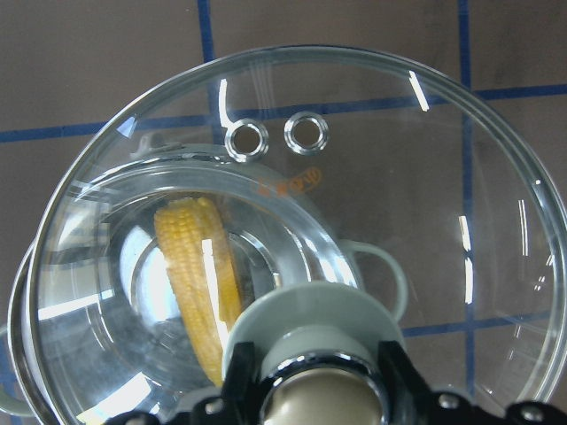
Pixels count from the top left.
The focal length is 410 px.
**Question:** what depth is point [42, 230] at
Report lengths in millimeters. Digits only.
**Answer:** 162

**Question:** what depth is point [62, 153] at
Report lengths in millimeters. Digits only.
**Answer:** 387

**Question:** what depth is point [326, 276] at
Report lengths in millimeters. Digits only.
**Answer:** 276

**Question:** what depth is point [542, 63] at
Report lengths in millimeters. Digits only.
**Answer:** 406

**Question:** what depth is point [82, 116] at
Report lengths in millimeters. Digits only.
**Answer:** 383

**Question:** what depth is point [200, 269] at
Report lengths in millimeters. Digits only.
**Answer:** 251

